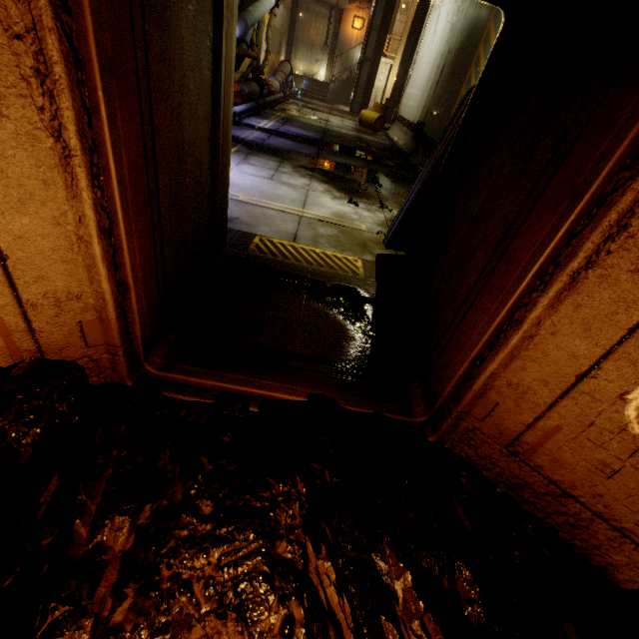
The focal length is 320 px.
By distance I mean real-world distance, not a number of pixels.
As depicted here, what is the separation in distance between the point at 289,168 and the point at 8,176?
6.68 meters

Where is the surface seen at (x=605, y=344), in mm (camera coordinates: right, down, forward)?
(1243, 111, 1389)

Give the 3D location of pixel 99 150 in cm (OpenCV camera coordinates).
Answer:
(-86, -66, 125)

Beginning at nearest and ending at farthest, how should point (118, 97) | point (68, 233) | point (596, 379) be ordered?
point (118, 97) < point (68, 233) < point (596, 379)

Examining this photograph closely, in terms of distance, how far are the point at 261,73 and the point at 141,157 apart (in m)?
20.1

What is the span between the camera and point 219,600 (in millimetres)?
1239

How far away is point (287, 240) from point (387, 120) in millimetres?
22016

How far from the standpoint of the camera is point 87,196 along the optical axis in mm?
1253

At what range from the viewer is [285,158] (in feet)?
25.5

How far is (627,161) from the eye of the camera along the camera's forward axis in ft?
3.88

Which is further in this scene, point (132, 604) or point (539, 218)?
point (539, 218)

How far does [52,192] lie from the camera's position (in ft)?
4.01

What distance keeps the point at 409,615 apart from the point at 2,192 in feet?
7.36

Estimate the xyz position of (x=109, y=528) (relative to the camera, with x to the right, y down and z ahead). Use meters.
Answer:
(-0.87, 0.87, 1.33)

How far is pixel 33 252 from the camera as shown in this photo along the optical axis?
131 centimetres

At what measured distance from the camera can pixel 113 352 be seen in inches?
70.0

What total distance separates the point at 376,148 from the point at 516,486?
42.3 feet

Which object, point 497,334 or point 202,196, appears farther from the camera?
point 202,196

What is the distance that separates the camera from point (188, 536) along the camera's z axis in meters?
1.36

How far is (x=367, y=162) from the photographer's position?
31.9 ft

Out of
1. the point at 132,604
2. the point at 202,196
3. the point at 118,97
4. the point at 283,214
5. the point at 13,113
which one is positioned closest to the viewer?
the point at 13,113

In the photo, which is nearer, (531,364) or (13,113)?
(13,113)

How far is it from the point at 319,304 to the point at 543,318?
1934mm
